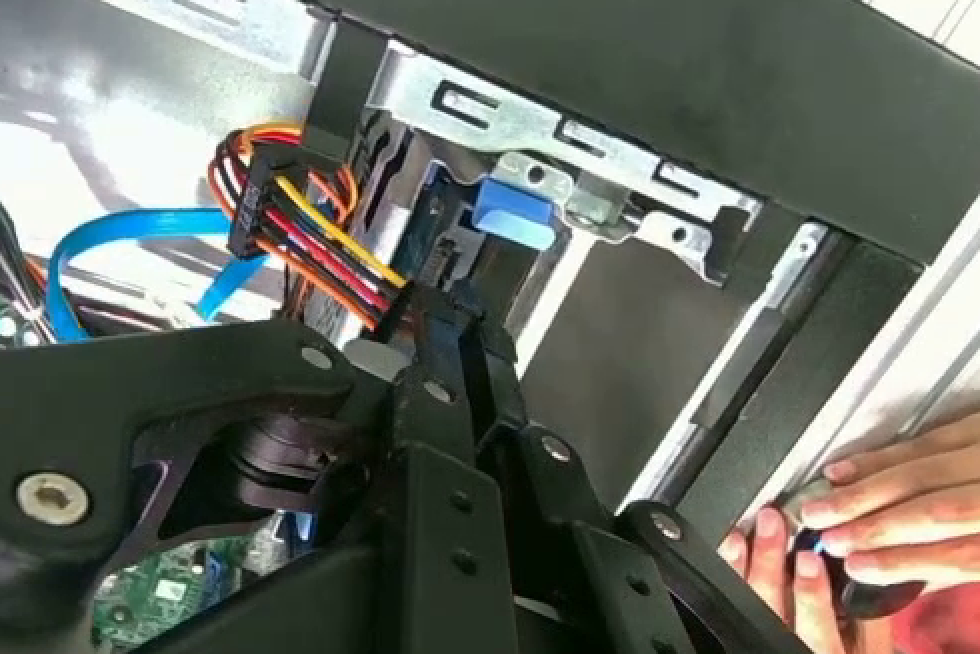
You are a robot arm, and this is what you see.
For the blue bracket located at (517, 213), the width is 11 mm.
